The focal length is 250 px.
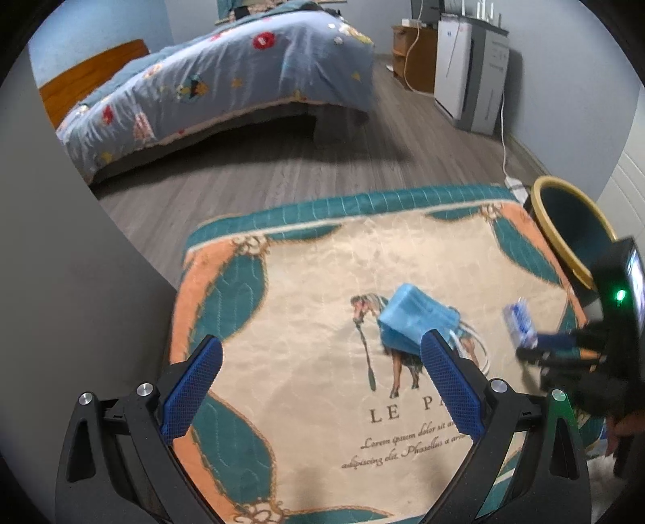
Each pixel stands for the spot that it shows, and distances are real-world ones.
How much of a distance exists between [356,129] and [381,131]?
14.3 centimetres

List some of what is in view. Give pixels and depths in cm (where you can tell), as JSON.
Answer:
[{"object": "white appliance", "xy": [472, 69]}, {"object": "wooden cabinet", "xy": [415, 53]}, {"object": "bed", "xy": [226, 81], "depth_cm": 63.0}, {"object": "wood floor", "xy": [282, 169], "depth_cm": 78.5}, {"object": "grey wall", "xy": [73, 282]}, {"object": "cushion", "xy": [302, 302], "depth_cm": 25.1}]

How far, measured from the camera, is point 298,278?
267mm

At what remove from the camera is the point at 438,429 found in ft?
0.544

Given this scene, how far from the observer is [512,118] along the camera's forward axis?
2.456ft

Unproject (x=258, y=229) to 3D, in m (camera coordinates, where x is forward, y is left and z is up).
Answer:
(0.297, 0.080, 0.046)

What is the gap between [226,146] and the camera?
0.948 meters

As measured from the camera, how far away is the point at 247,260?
27.9 centimetres

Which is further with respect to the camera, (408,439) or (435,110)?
(435,110)

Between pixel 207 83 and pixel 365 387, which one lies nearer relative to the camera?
pixel 365 387

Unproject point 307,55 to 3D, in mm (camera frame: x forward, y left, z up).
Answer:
(557, 49, 647)

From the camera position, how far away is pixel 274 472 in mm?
156

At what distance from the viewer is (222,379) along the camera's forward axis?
207 millimetres

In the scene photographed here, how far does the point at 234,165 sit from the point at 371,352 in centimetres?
86.1

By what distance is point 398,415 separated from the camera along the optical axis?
0.180m

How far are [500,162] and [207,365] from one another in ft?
3.737

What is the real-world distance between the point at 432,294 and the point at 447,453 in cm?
16.2
